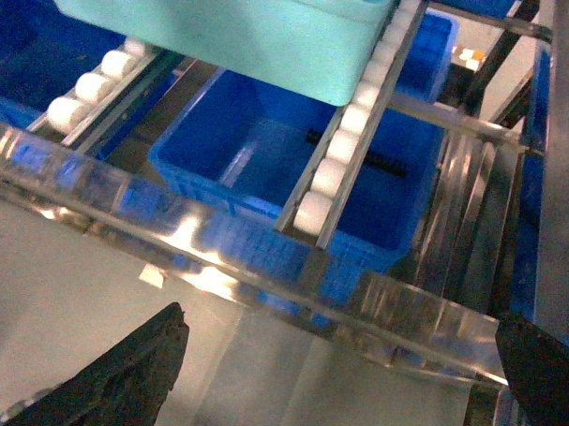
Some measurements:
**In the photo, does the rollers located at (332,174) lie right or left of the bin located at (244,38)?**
right

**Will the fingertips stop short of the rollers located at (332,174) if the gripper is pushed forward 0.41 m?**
no

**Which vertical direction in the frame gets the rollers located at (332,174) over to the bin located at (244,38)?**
up

